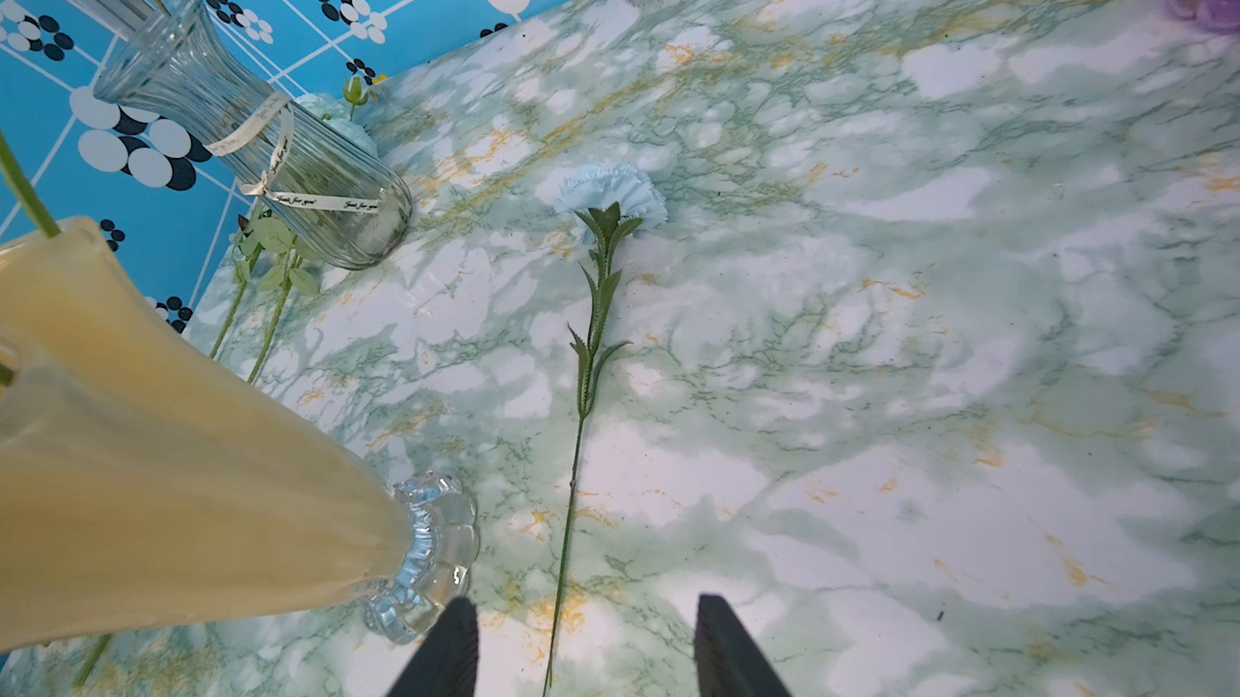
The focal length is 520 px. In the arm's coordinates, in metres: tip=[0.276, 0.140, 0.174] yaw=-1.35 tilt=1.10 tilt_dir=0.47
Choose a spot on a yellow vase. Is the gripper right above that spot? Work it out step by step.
Yellow vase: pixel (134, 499)
Spot straight below the gripper: (750, 668)
Offset right in the image ≈ -0.147 m
Offset up in the image ≈ 0.036 m
Image right, in the arm's axes = (cos(yaw), sin(yaw)) = (cos(-1.35), sin(-1.35)) = (0.219, -0.976)
Image up, in the arm's axes = (-sin(yaw), cos(yaw)) = (0.976, 0.219)
Move = offset right × image right + offset up × image up = -0.147 × (0.219, -0.976) + 0.036 × (0.976, 0.219) = (0.003, 0.151) m
Target = tip + move = (0.276, 0.140) + (0.003, 0.151) = (0.279, 0.291) m
Length of the move = √(0.003² + 0.151²) = 0.151 m
Lined up (within 0.02 m)? 0.151 ≥ 0.02, so no
